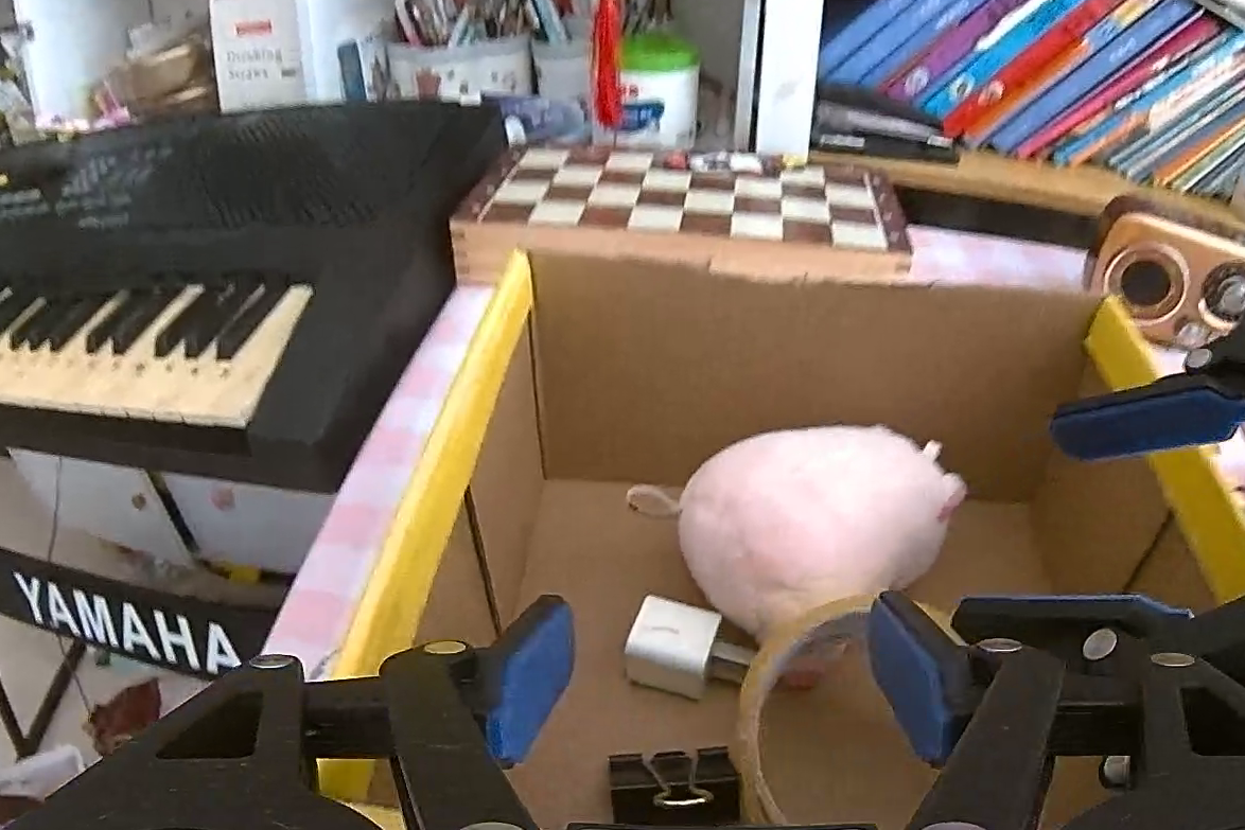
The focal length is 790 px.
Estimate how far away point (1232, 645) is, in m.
0.108
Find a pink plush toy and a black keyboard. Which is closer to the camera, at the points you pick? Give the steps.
Pink plush toy: at (790, 522), depth ≈ 25.5 cm
Black keyboard: at (213, 297), depth ≈ 43.3 cm
Compare the depths: 25.5 < 43.3
Closer: pink plush toy
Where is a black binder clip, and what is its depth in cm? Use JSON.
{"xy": [672, 784], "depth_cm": 22.2}
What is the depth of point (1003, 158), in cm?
64.3
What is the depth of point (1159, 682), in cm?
8.3
